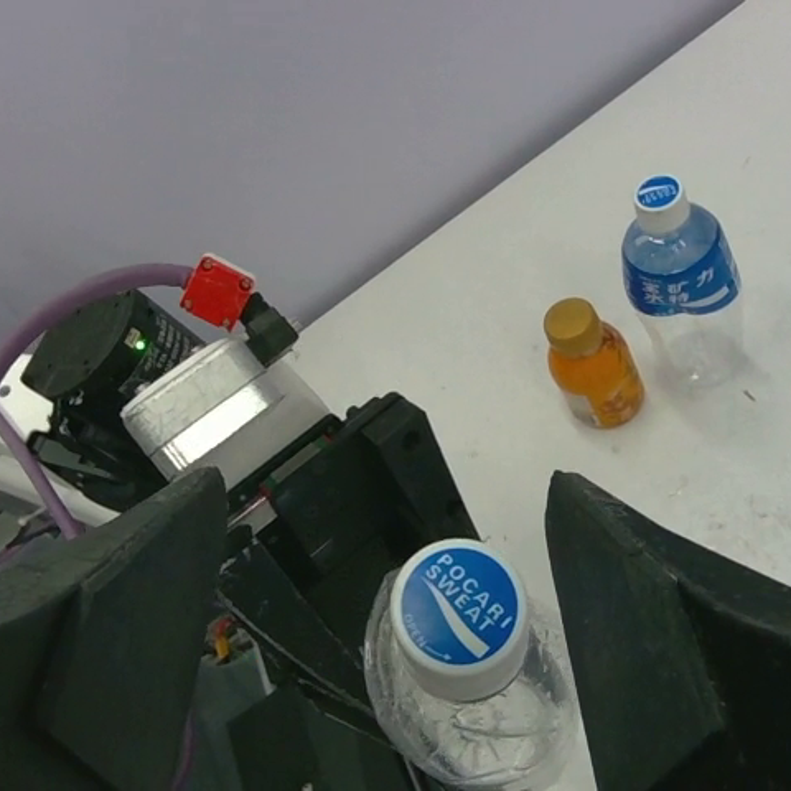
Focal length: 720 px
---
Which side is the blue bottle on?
Right.
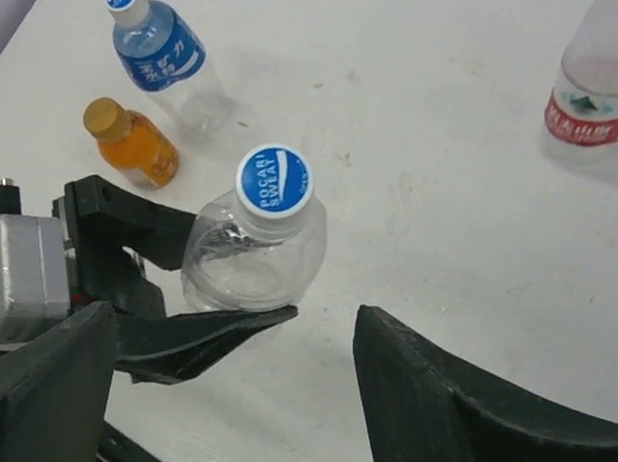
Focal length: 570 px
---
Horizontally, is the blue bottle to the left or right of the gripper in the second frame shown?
Left.
